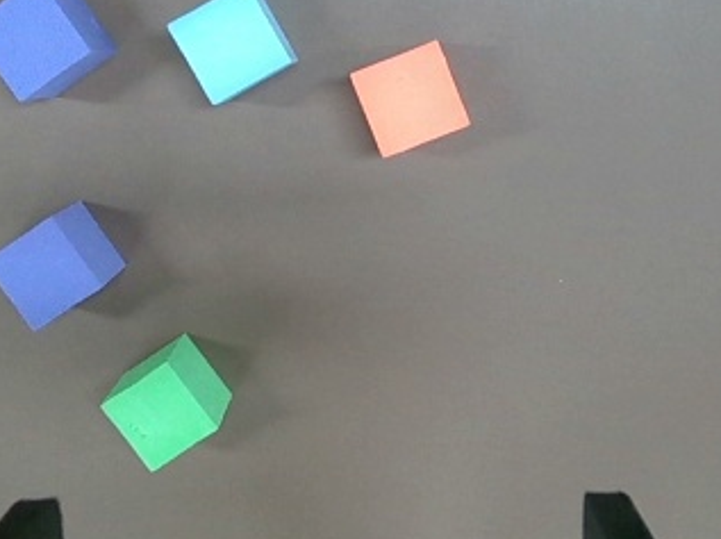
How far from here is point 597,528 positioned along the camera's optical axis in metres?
0.15

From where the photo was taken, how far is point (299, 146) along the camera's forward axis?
25.12 inches

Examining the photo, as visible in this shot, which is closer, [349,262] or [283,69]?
[283,69]

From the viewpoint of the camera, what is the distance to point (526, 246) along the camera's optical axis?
65.0 centimetres

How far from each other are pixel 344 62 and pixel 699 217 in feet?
0.93

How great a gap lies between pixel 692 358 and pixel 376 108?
312 millimetres

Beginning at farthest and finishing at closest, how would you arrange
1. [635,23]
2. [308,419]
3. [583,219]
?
[308,419], [583,219], [635,23]

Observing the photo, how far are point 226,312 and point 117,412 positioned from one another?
10.5cm

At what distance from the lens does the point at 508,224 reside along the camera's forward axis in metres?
0.65

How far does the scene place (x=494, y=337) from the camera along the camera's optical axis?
2.197 ft

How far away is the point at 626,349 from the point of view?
668 millimetres

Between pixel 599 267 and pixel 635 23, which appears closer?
pixel 635 23

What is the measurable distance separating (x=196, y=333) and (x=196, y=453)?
0.324 feet

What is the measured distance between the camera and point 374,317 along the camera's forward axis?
669 millimetres

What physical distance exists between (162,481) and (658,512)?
39.0 centimetres

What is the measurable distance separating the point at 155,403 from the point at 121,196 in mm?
153

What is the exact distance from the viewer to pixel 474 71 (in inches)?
24.34

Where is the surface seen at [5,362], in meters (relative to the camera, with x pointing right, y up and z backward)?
(-0.273, -0.071, -0.691)

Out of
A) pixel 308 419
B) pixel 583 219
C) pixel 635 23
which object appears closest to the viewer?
pixel 635 23

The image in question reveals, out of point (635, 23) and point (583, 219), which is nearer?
point (635, 23)

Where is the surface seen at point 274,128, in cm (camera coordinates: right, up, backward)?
(-6.3, 10.3, -63.5)

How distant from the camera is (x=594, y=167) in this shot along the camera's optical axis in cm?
63.3

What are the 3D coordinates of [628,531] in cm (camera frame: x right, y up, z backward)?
(4.1, -3.9, -13.5)
